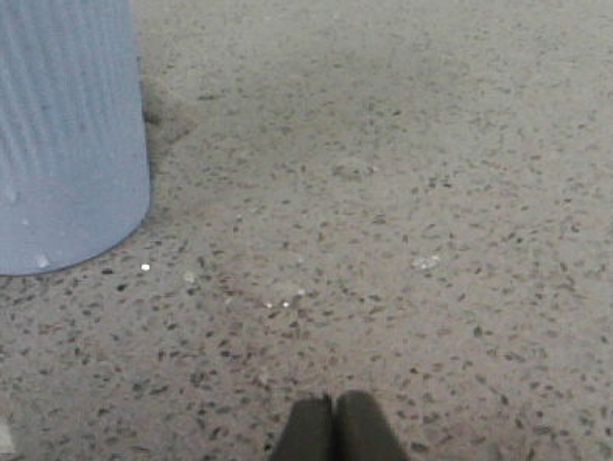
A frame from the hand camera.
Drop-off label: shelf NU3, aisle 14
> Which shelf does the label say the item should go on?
Shelf NU3
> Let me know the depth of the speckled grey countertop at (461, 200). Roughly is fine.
Maybe 22 cm.
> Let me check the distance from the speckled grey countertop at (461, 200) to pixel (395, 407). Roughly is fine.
They're about 8 cm apart.
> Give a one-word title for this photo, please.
Countertop
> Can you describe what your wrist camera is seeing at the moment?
A speckled greyish surface with dark flecks fills most of the view. The lower part of a light blue, ribbed, cup-like object is at the upper left, and a few small shiny specks are scattered on the surface. The dark tips of my gripper are visible at the bottom edge.
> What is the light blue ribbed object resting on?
It is resting on a speckled greyish surface.
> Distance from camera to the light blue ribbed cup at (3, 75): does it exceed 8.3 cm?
yes
